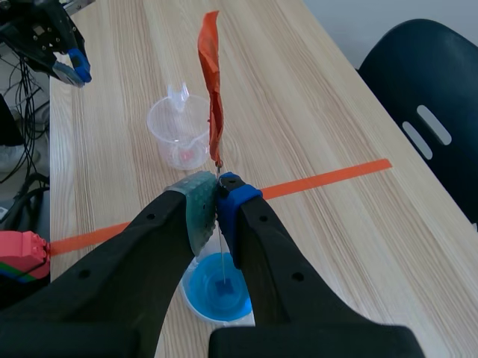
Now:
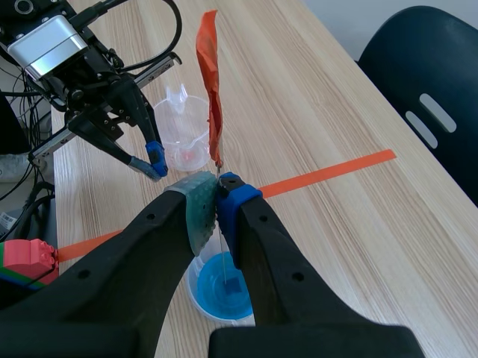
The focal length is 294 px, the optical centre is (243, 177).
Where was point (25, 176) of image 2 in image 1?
[18, 166]
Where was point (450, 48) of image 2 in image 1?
[449, 62]
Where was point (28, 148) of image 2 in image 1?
[22, 140]
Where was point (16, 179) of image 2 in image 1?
[8, 169]
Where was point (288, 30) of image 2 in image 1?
[291, 35]
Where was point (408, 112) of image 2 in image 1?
[405, 123]
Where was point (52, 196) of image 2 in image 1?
[45, 188]
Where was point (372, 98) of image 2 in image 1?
[371, 107]
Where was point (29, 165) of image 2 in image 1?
[22, 156]
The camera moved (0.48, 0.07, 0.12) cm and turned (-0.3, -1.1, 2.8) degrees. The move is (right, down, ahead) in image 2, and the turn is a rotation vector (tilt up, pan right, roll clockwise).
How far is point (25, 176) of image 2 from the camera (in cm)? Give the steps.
Same point in image 1: (18, 166)
Lens distortion: small
Corrected for the turn = (18, 166) rotated by (0.3, 1.1, -2.8) degrees = (26, 175)
Disparity in x = 26 − 25 = 1 px, too small to triangulate
Depth by eye ≈ 116.8 cm
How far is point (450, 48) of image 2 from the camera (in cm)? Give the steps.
Same point in image 1: (449, 62)
Lens distortion: small
Corrected for the turn = (449, 62) rotated by (0.3, 1.1, -2.8) degrees = (452, 48)
Disparity in x = 452 − 450 = 2 px, too small to triangulate
Depth by eye ≈ 58.1 cm
